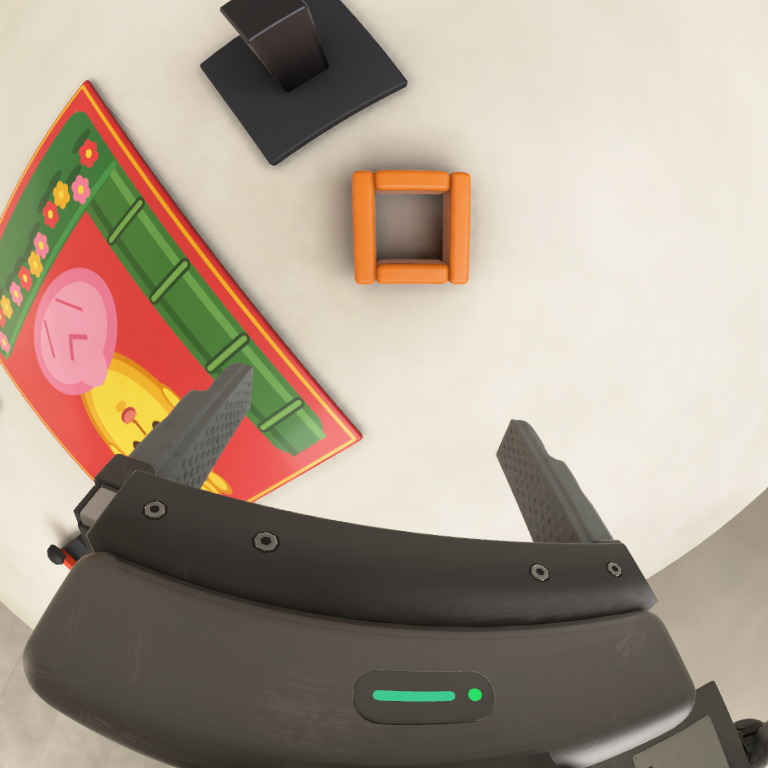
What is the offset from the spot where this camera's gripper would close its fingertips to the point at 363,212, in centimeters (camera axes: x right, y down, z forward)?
(-0.9, -9.7, 1.6)

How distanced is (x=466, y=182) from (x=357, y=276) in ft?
0.24

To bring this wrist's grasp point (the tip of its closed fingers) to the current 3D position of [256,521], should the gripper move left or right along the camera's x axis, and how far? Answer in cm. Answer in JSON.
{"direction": "left", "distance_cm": 2.1}

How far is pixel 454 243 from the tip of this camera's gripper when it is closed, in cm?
9.4

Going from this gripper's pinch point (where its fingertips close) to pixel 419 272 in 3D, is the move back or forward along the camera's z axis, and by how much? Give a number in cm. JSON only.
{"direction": "forward", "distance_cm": 2.9}

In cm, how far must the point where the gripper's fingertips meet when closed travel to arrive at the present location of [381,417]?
9.5

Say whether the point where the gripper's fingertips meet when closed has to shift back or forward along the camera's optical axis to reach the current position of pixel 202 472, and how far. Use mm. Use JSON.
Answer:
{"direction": "back", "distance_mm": 51}

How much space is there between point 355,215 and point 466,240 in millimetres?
57

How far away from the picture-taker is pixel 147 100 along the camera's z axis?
0.15m

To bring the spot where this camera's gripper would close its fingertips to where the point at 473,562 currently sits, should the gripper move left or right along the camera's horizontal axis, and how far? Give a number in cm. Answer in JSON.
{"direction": "right", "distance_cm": 1.7}

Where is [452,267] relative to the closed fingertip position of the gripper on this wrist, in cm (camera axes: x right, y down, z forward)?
(3.6, -7.3, 2.8)

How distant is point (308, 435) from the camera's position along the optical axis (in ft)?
0.81

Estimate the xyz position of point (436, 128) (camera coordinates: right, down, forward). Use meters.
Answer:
(0.029, -0.143, 0.170)

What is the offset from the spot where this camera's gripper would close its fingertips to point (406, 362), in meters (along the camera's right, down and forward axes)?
(0.015, -0.026, 0.078)

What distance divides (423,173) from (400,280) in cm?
5.7

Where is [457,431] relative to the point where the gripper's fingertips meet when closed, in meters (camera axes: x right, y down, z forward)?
(0.052, 0.021, 0.100)

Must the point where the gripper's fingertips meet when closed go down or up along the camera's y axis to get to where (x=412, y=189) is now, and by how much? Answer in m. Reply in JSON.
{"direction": "up", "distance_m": 0.109}

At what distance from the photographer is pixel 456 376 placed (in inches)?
9.23

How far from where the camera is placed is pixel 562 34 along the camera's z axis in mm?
135

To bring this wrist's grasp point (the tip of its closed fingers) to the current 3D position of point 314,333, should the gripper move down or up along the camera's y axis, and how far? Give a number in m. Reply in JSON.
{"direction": "up", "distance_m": 0.044}
